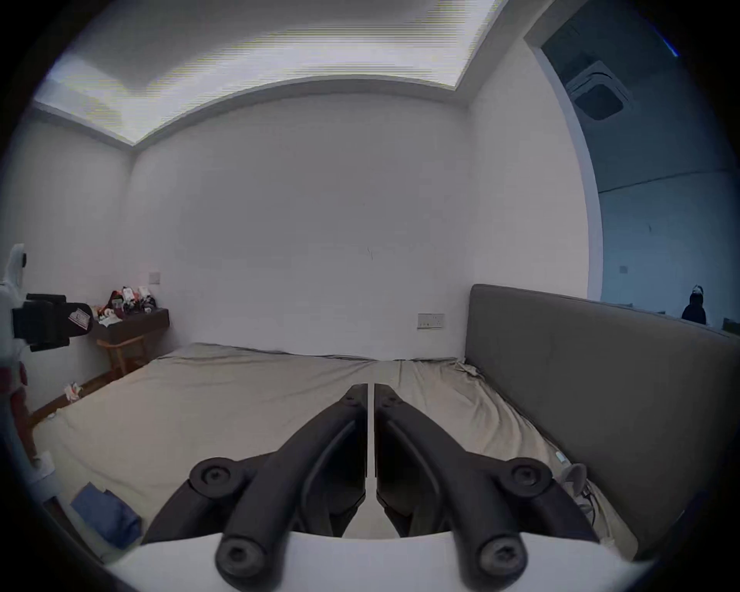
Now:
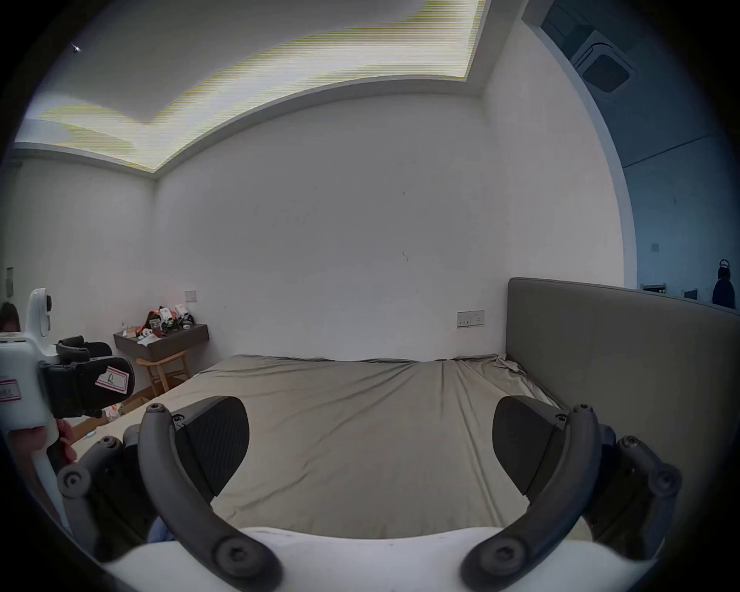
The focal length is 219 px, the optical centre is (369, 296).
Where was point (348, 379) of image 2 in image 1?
[305, 373]
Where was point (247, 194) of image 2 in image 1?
[221, 177]
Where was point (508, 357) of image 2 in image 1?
[467, 361]
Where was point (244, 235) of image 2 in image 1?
[213, 219]
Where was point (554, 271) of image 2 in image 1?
[517, 281]
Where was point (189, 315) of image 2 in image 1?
[151, 297]
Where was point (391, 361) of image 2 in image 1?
[349, 358]
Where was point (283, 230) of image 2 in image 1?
[252, 218]
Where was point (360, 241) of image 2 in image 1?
[328, 235]
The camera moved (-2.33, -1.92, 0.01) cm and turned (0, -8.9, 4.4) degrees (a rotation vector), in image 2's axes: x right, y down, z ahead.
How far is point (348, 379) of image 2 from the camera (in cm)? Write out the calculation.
Match in image 1: (305, 373)
Lens distortion: small
Corrected for the turn = (305, 373) rotated by (0, 8.9, -4.4) degrees = (346, 374)
Disparity in y = 374 − 379 = -5 px, too small to triangulate
Estimated depth ≈ 113.9 cm
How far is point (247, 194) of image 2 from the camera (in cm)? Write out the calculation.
Match in image 1: (221, 177)
Lens distortion: too large to triangulate
Estimated depth ≈ 135.5 cm
